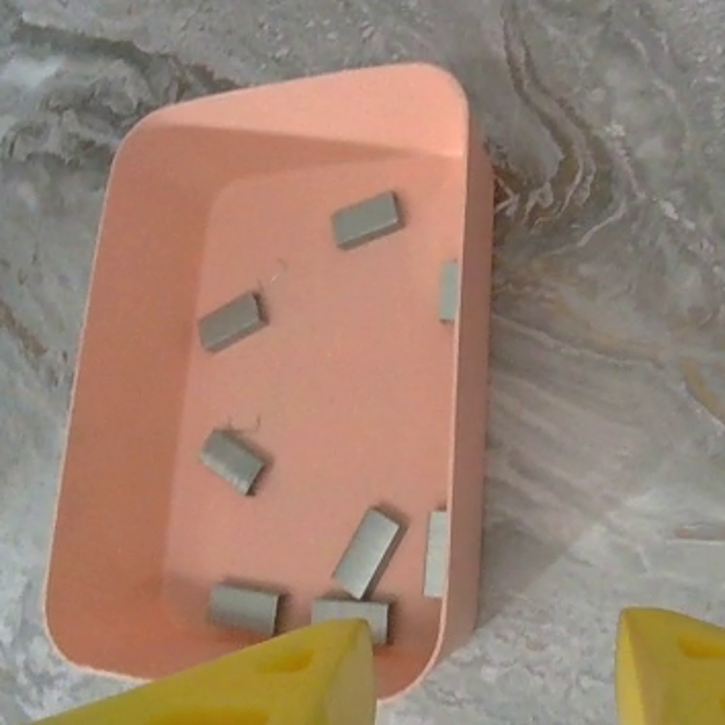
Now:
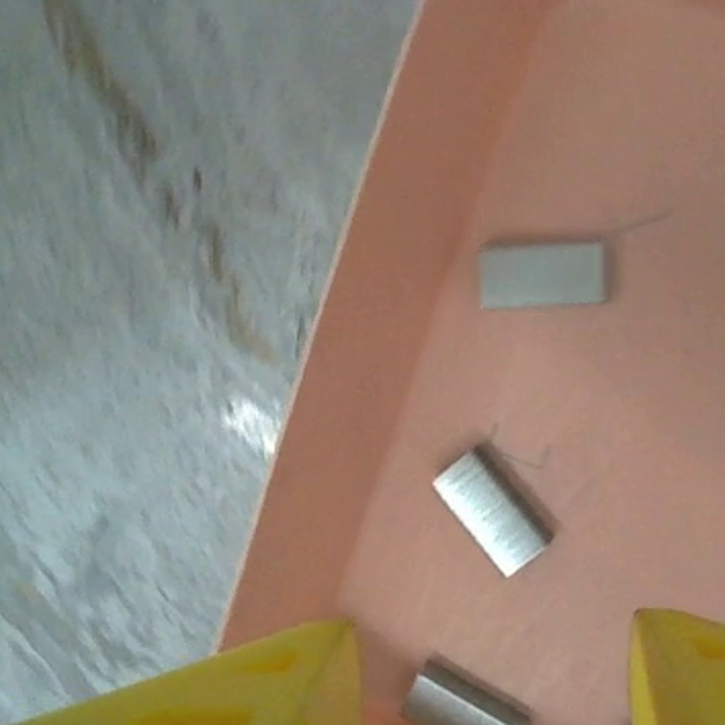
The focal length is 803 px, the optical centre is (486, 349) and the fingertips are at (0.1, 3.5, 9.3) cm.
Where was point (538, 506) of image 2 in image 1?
[262, 451]
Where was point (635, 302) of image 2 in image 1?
[280, 318]
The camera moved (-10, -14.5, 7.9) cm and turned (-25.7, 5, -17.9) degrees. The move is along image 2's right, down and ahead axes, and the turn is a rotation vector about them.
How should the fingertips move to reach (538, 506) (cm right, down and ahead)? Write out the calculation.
Same point in image 1: (262, 451)
Lens distortion: small
Corrected for the turn = (262, 451) rotated by (25.7, -5, 17.9) degrees = (204, -12)
Parallax in y = -12 - 506 = -518 px
Pixels from centre = -12 - 349 = -361 px
Depth = (focal length * move down - pixels from centre * move ahead) / parallax = (803 * (-14.5) - (-361) * 7.9) / (-518) = (-11643.5 - (-2851.9)) / (-518) = -8791.6 / (-518) = 17.0 cm
Right of the camera = (x - centre x) * depth / focal length = (538 - 486) * 17.0 / 803 = 1.1 cm
Down from the camera = (y - centre y) * depth / focal length = (506 - 349) * 17.0 / 803 = 3.3 cm
From the fingertips = (right, down, depth) - fingertips = (1.1, 3.3, 17.0) - (0.1, 3.5, 9.3) = (1.0, -0.2, 7.7) cm
Is that point where the fingertips would close? no
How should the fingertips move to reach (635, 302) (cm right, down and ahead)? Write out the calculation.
Same point in image 1: (280, 318)
Lens distortion: small
Corrected for the turn = (280, 318) rotated by (25.7, -5, 17.9) degrees = (252, -168)
Parallax in y = -168 - 302 = -470 px
Pixels from centre = -168 - 349 = -517 px
Depth = (focal length * move down - pixels from centre * move ahead) / parallax = (803 * (-14.5) - (-517) * 7.9) / (-470) = (-11643.5 - (-4084.3)) / (-470) = -7559.2 / (-470) = 16.1 cm
Right of the camera = (x - centre x) * depth / focal length = (635 - 486) * 16.1 / 803 = 3.0 cm
Down from the camera = (y - centre y) * depth / focal length = (302 - 349) * 16.1 / 803 = -0.9 cm
From the fingertips = (right, down, depth) - fingertips = (3.0, -0.9, 16.1) - (0.1, 3.5, 9.3) = (2.9, -4.4, 6.8) cm
Is that point where the fingertips would close? no
